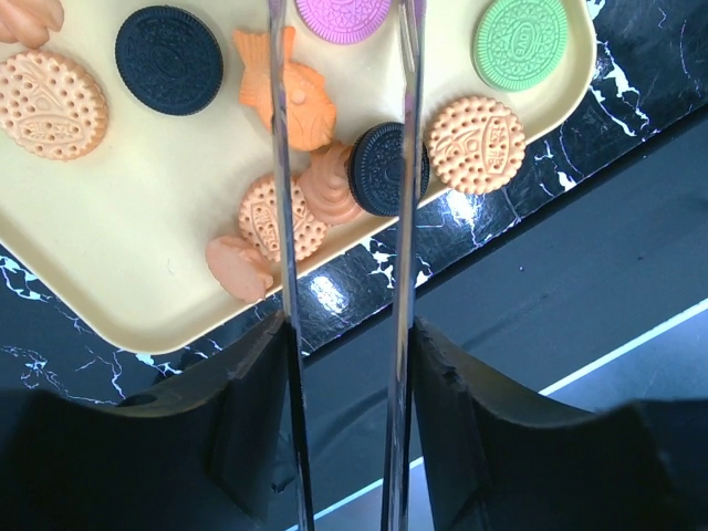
The direct distance between the orange fish at pixel (290, 94) and the orange swirl at pixel (329, 186) works out to 4.6cm.
distance from the spot at pixel (90, 193) to the spot at pixel (344, 433) is roughly 22.4cm
The depth at the spot at pixel (344, 433) is 31.2cm.
The depth of the orange fish at pixel (290, 94) is 20.0cm.
